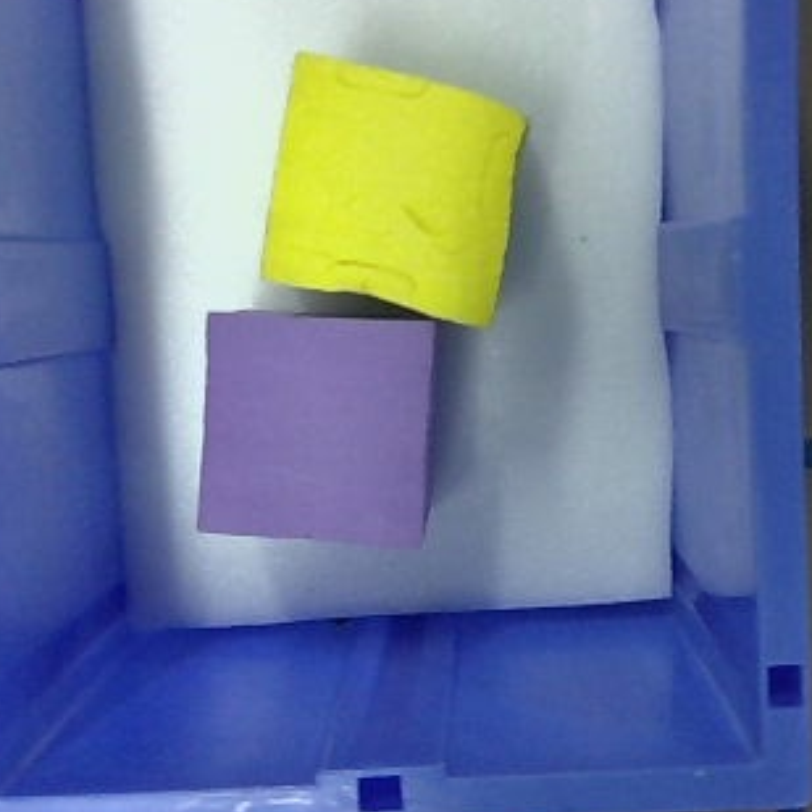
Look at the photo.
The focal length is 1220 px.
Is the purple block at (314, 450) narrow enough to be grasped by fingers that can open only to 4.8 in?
yes
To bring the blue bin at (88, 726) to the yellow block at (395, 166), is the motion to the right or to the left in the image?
right
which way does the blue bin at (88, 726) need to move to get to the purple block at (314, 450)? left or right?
right
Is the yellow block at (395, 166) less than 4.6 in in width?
yes
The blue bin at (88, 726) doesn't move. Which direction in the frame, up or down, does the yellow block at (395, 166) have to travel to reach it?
down
